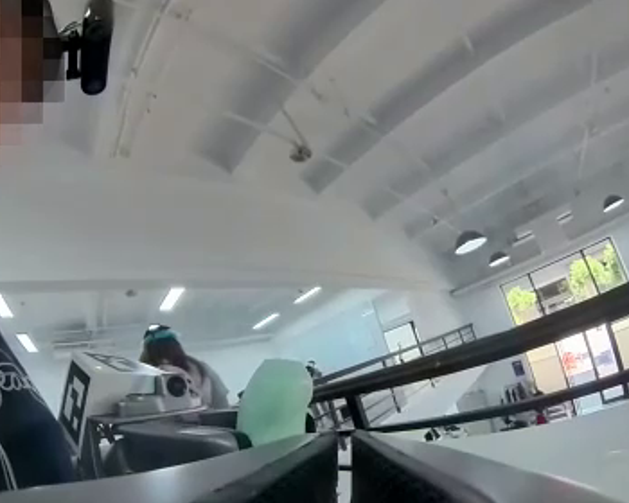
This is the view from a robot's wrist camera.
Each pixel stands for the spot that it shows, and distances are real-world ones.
straight-line distance the point at (144, 462) to the point at (378, 81)	3.11 meters
farther from viewpoint the point at (477, 160) vs the point at (378, 81)	the point at (477, 160)
greater camera distance (the point at (484, 166), the point at (144, 462))	the point at (484, 166)
the point at (380, 153) z-depth	3.36 meters
camera range to the point at (283, 81)	2.26 meters
the point at (484, 166) / the point at (477, 160) distance	0.24 meters
sensor-to-point at (229, 234) distance	3.11 meters
